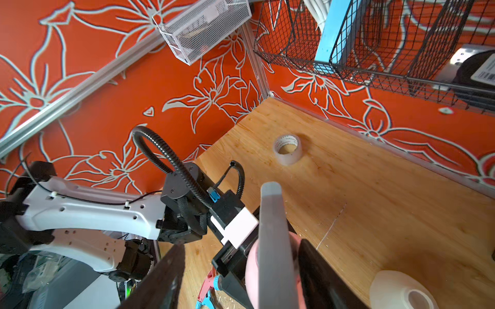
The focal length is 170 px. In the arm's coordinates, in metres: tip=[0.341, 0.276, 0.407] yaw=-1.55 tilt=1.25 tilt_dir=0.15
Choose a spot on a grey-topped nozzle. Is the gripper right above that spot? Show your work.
Grey-topped nozzle: at (272, 235)
Going straight down, the gripper lands at: (310, 308)
Gap right in the image ~ 0.018 m, after correcting for the viewing angle (in raw pixels, the point is left of the landing spot)
Gap up in the image ~ 0.003 m
Image right, in the arm's axes = (cos(yaw), sin(yaw)) = (cos(-1.55), sin(-1.55)) = (0.021, -1.000)
Image up, in the arm's axes = (-sin(yaw), cos(yaw)) = (1.000, 0.021)
Move = gap right * image right + gap up * image up = 0.018 * (0.021, -1.000) + 0.003 * (1.000, 0.021) = (0.003, -0.018) m
Goal = tip + move = (0.341, 0.276) + (0.003, -0.018) = (0.344, 0.258) m
Length of the move = sqrt(0.003**2 + (-0.018)**2) = 0.018 m
Lined up (within 0.02 m)? 0.018 < 0.02, so yes
